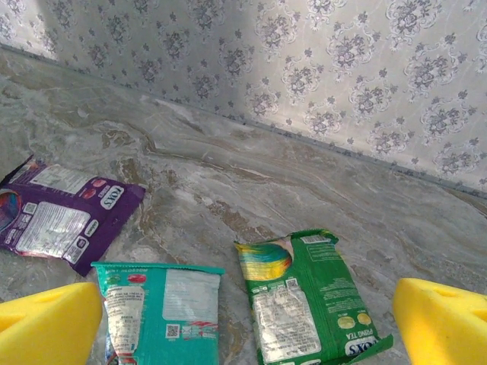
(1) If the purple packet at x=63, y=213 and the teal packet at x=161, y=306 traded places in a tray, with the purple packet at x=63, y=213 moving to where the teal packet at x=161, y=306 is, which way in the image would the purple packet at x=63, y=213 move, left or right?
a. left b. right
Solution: b.
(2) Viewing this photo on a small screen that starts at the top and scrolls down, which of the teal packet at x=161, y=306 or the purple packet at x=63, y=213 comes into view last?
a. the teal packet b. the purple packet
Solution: a.
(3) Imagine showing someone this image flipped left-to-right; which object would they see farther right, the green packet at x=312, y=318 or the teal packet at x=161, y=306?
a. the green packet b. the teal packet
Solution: b.
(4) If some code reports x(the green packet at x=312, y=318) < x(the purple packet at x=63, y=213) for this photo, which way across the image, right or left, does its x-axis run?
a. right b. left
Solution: b.
